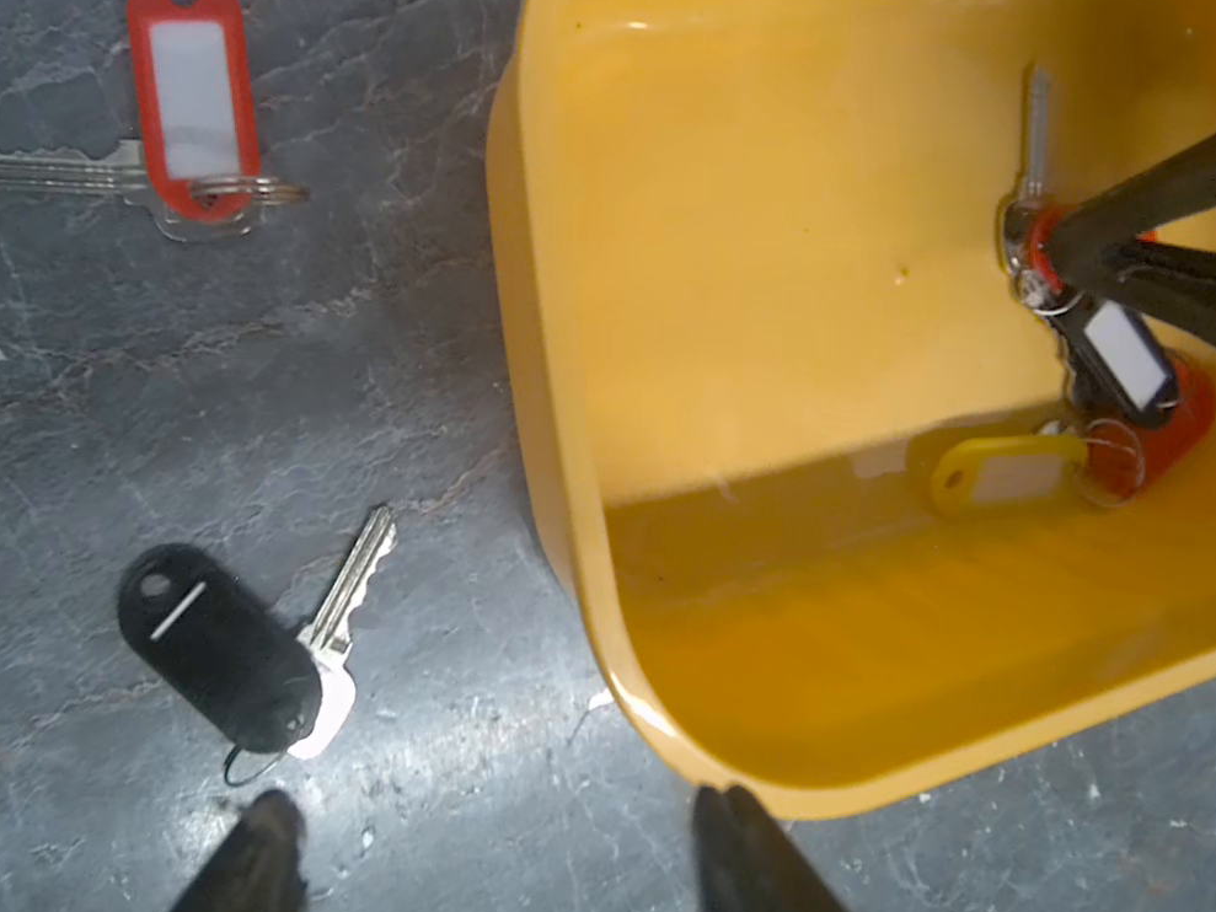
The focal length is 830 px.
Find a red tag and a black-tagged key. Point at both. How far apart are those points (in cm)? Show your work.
Red tag: pixel (199, 130), depth ≈ 16.8 cm
Black-tagged key: pixel (199, 628), depth ≈ 17.2 cm
Difference across the image ≈ 9.6 cm
Depth difference = 17.2 - 16.8 = 0.4 cm
Distance = sqrt(difference across the image^2 + depth difference^2) = sqrt(9.6^2 + 0.4^2) = 9.6 cm
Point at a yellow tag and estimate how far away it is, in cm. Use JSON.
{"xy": [994, 475], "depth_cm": 22.4}
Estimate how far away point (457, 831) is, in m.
0.193
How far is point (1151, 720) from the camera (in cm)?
25.6
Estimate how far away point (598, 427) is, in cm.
19.5
